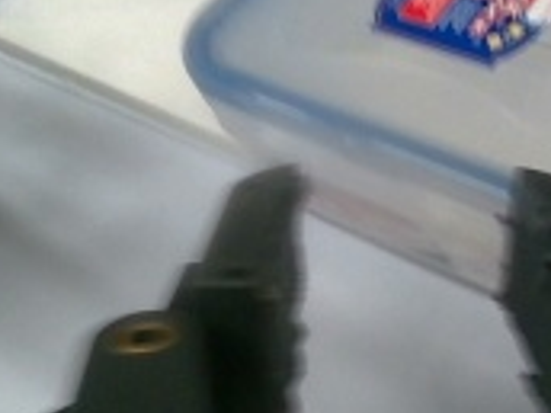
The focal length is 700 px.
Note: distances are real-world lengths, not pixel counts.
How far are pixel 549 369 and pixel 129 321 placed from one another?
0.051 metres

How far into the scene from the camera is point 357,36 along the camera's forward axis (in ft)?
0.509

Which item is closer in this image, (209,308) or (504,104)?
(209,308)

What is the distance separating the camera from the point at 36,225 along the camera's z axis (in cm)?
23.4

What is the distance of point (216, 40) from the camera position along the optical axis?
16.8 cm

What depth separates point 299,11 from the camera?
166mm

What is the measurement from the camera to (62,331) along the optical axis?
0.680 ft

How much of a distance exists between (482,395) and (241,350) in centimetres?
10.8

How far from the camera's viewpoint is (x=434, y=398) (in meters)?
0.169

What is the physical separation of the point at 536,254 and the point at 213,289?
43 mm

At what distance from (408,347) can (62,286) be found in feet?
0.349

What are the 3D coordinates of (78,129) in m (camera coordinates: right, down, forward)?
(-0.070, -0.028, 0.257)

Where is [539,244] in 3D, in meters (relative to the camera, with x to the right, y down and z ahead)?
(0.034, 0.005, 0.088)

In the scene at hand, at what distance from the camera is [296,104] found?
147 mm

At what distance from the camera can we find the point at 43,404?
0.195 m

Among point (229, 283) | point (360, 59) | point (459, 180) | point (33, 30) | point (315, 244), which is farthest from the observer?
point (33, 30)

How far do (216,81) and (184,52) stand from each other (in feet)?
0.047

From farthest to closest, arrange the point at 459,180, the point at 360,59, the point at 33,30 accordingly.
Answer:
the point at 33,30
the point at 360,59
the point at 459,180

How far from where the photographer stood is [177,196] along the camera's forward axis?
226mm

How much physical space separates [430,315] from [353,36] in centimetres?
7.6

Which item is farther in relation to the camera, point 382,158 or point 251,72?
point 251,72

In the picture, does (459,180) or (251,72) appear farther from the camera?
(251,72)

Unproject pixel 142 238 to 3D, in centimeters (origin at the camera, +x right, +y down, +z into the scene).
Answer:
(-4.0, 1.0, 22.0)
